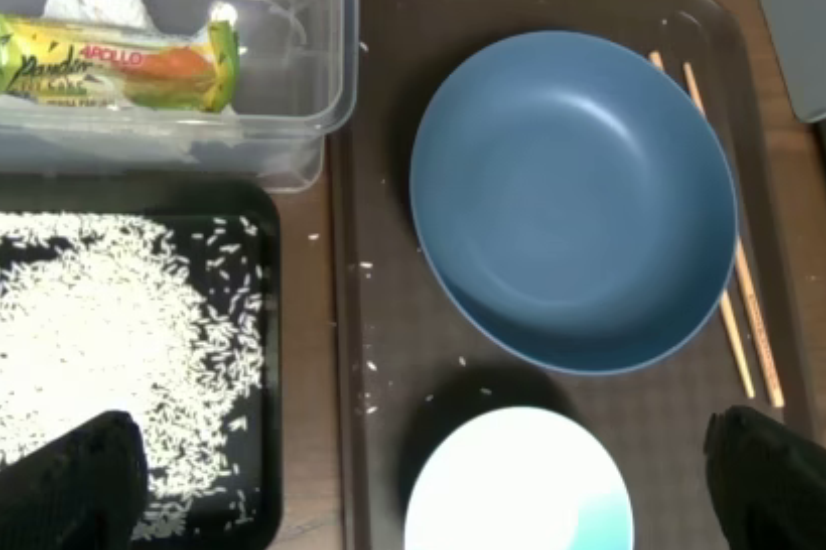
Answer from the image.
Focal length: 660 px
[request] To retreat from the bowl at (x=571, y=192), should a gripper at the image's centre head right or left in the picture? Answer in JSON.
[reply] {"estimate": "left"}
[request] Which way should the wrist camera pan, right or left, to push the bowl at (x=571, y=192) out of the image soonest? Answer in JSON.
[reply] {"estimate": "left"}
[request] Poking the black tray at (x=168, y=198) so it moves toward the image's vertical centre line: right or left side? Answer in JSON.
[reply] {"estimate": "left"}
